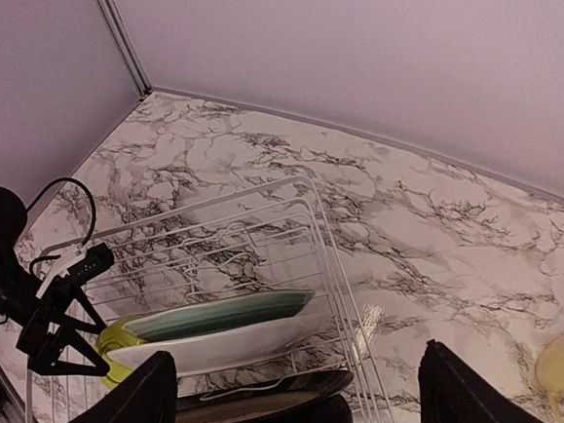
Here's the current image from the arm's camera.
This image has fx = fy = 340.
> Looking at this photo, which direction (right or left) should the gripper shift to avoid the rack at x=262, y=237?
Right
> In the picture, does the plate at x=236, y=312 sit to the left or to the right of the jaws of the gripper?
Left
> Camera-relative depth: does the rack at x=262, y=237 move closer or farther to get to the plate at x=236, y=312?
Closer
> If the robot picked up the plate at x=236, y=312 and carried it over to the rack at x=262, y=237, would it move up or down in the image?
Up
